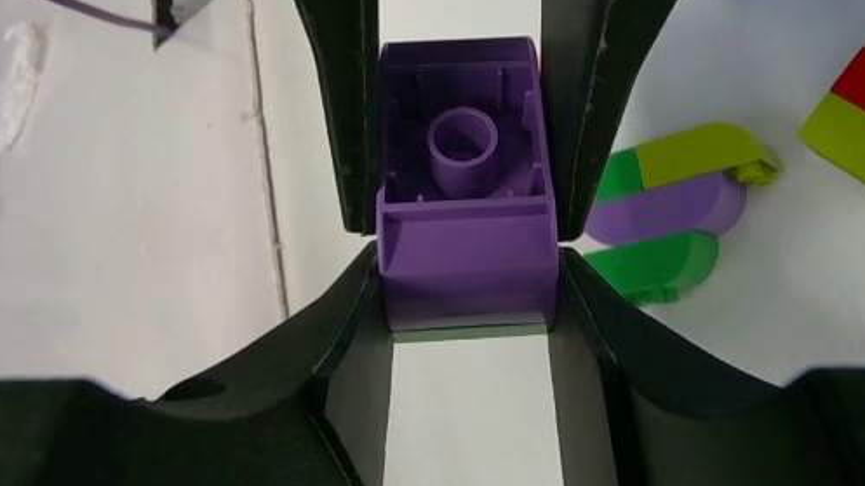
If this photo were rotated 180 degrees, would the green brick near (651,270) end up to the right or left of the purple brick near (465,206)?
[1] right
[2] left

[2]

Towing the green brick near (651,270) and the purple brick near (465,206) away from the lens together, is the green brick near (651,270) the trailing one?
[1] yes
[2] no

[2]

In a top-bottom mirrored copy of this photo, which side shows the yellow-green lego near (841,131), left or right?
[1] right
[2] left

[1]

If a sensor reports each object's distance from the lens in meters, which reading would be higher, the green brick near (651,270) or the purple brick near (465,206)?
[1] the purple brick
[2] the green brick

[2]

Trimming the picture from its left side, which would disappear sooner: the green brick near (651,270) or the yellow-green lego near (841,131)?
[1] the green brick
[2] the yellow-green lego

[1]

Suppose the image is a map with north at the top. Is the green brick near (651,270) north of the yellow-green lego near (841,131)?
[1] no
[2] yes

[1]

